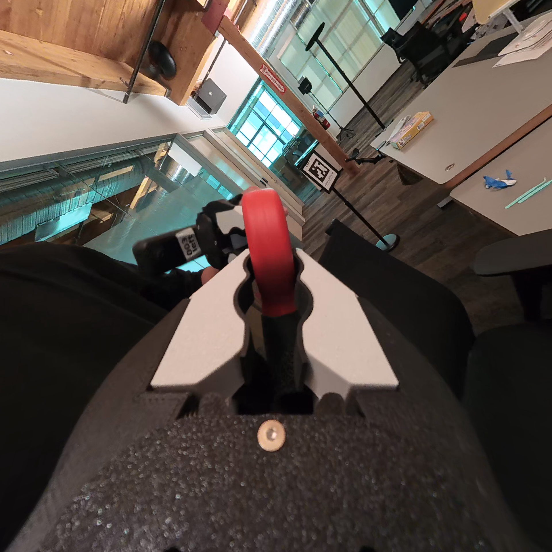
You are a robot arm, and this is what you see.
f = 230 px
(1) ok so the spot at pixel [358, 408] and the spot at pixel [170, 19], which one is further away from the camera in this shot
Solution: the spot at pixel [170, 19]
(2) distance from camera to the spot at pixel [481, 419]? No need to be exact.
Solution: around 0.54 metres
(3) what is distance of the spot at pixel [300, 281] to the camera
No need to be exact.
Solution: around 0.11 metres
